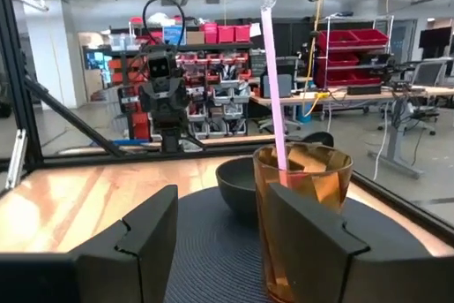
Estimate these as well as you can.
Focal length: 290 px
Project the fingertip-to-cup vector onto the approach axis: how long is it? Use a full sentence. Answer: In the gripper's forward direction, the gap from the tips to the cup measures 11.6 cm.
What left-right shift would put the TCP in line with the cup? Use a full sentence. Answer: The horizontal offset in the image from the tool tip to the cup is 9.2 cm right.
